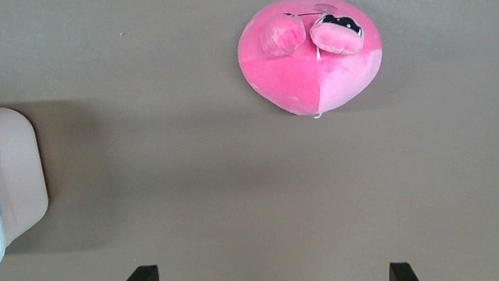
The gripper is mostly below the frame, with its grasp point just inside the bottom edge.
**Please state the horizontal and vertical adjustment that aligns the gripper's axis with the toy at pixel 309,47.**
22 mm to the right / 118 mm up

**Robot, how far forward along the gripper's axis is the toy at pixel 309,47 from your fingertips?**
about 281 mm

